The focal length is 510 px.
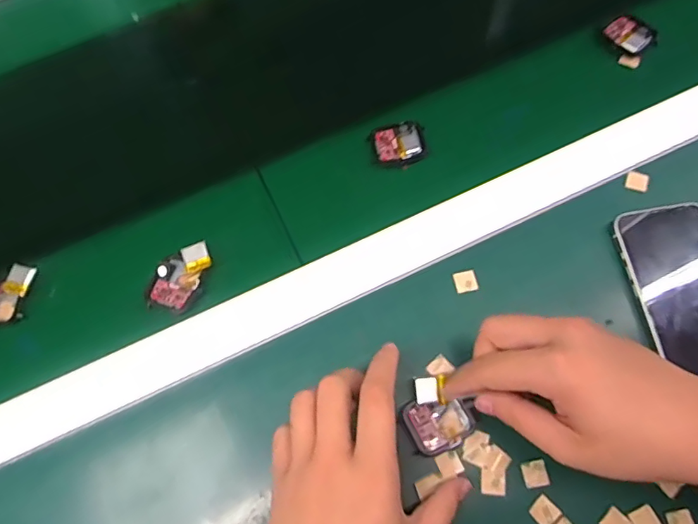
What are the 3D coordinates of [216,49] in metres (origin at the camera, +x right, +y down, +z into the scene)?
(-0.269, -0.432, 1.020)

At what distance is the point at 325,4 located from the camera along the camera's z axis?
993 millimetres

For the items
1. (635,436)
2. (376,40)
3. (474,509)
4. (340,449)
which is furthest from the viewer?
(376,40)

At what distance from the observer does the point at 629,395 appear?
0.839 ft

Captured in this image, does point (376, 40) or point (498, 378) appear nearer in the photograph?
point (498, 378)

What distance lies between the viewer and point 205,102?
1038mm

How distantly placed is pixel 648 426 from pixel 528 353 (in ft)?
0.219

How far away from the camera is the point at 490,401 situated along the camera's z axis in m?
0.307

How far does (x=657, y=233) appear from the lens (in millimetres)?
375

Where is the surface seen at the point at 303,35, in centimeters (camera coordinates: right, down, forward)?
(-9.3, -46.1, 102.4)

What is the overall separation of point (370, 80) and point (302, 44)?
157 mm

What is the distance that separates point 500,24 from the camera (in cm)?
89.3

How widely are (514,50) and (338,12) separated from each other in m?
0.351

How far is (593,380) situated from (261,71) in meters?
0.963

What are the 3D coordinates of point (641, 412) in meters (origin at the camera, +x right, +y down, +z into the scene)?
(0.148, 0.076, 0.256)

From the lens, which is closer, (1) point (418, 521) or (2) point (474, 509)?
(1) point (418, 521)

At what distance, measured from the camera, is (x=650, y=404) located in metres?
0.256

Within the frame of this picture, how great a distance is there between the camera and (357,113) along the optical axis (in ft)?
3.546

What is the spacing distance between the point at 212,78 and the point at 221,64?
35mm

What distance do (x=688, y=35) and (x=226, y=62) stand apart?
0.797m

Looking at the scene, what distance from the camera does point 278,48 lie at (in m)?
1.035

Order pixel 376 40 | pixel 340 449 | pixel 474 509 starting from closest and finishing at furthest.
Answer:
pixel 340 449 < pixel 474 509 < pixel 376 40

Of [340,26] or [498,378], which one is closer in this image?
[498,378]
